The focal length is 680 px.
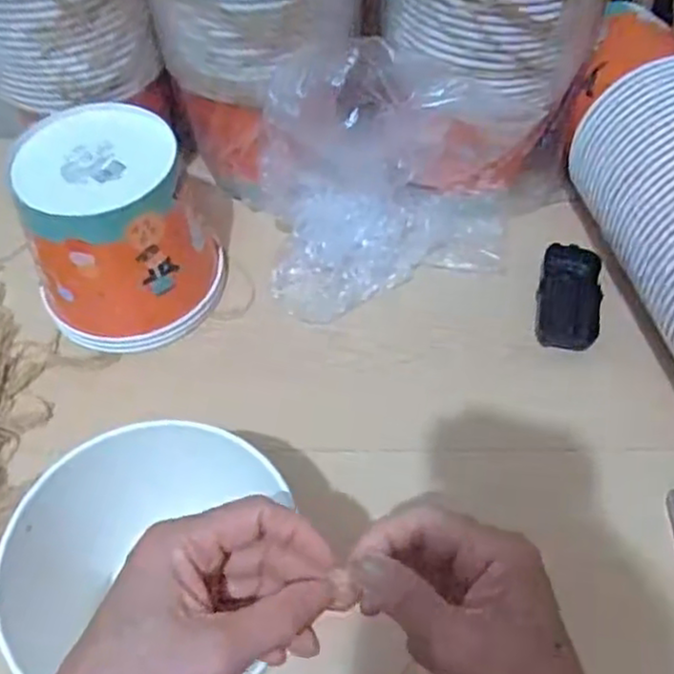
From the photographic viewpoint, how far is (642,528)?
51.2cm

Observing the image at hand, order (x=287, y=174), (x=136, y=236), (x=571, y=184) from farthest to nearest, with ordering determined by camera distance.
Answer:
(x=571, y=184), (x=287, y=174), (x=136, y=236)

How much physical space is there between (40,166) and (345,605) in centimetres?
42.1

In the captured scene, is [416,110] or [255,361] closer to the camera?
[416,110]

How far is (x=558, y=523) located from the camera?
0.531m

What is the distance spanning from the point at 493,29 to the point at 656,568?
1.395ft

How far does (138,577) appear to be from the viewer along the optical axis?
0.983 ft

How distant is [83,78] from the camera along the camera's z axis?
23.37 inches

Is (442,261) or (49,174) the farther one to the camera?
(442,261)

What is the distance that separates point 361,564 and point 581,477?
0.931ft

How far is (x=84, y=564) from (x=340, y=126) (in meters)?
0.378

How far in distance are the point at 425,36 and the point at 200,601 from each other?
444 mm

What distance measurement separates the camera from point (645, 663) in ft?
1.548

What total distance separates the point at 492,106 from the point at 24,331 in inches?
18.26

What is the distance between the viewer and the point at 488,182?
0.670 meters

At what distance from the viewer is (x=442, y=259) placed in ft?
2.160

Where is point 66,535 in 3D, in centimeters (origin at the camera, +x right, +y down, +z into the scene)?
(-14.8, 10.9, 37.3)

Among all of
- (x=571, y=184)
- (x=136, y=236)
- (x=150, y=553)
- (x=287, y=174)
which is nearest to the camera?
(x=150, y=553)

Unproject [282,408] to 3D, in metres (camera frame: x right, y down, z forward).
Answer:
(-0.051, 0.067, 0.637)

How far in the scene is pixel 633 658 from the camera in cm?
47.7

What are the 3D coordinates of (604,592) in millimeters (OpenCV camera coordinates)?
(197, 188, 501)

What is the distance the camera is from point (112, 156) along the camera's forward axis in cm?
55.5

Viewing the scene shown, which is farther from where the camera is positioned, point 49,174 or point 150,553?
point 49,174
